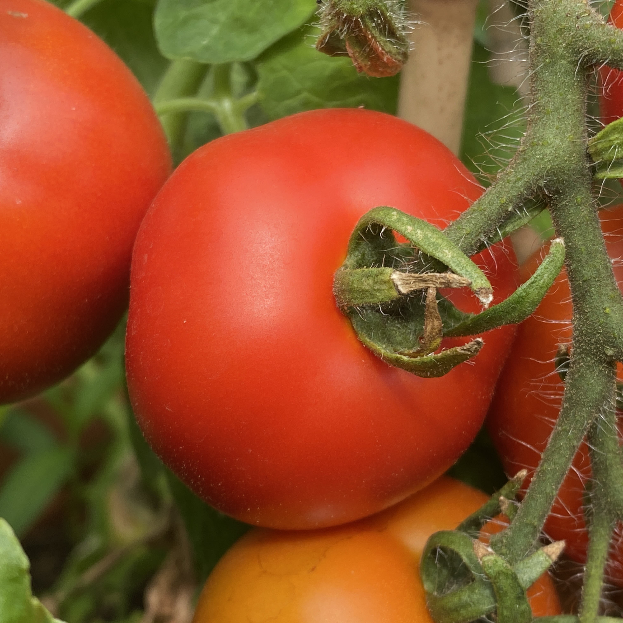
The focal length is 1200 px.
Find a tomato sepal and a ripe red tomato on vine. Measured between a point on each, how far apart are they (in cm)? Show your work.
Tomato sepal: pixel (517, 299), depth ≈ 16.5 cm
Ripe red tomato on vine: pixel (285, 327), depth ≈ 17.5 cm
Offset in the image plane ≈ 3.2 cm
Depth offset = 17.5 − 16.5 = 1.0 cm
Total distance = √(offset in the image plane² + depth offset²) = √(3.2² + 1.0²) = 3.4 cm
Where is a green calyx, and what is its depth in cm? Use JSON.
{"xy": [413, 298], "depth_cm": 18.2}
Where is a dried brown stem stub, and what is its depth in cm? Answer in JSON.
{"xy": [426, 281], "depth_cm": 16.7}
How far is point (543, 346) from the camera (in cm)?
20.2
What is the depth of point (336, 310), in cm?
17.8
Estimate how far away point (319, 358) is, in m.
0.176
